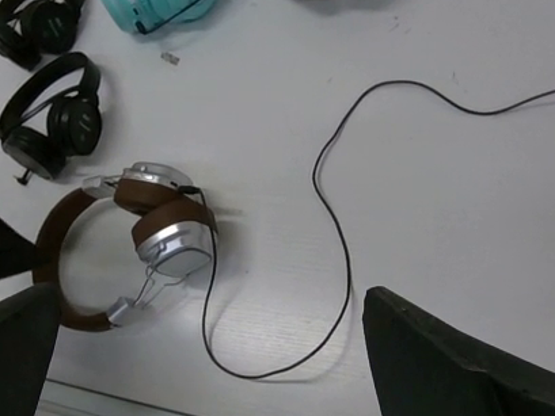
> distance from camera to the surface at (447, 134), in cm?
about 48.7 cm
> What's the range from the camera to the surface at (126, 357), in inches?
about 19.9 in
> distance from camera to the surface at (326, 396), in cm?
about 43.6 cm
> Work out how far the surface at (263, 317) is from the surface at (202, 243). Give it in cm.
about 8.7 cm
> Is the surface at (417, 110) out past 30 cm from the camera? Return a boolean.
true
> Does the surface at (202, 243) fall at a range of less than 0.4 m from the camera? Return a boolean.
false
